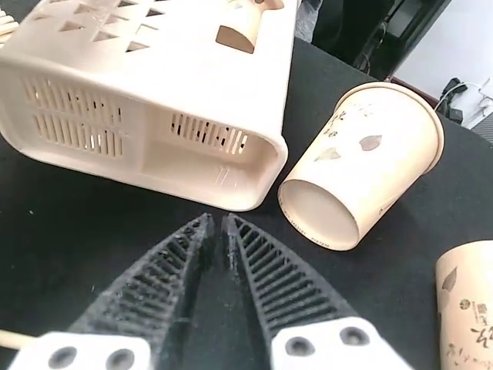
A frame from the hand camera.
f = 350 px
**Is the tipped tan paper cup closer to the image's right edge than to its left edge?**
Yes

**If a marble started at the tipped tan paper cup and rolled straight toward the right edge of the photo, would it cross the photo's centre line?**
No

